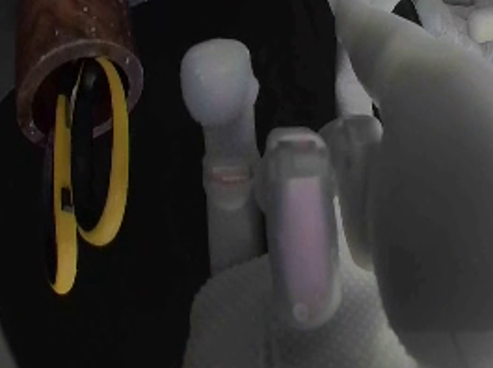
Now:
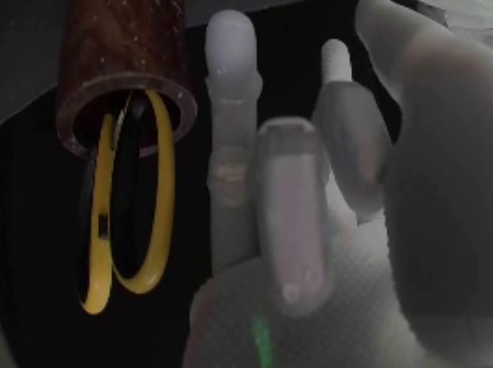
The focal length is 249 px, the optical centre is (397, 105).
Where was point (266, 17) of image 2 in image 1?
out of view
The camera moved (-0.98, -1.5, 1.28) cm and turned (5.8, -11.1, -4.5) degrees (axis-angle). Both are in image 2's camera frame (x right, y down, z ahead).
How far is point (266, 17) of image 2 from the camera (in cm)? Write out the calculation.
In image 1: out of view, so can't triangulate
Estimated depth: about 23.3 cm
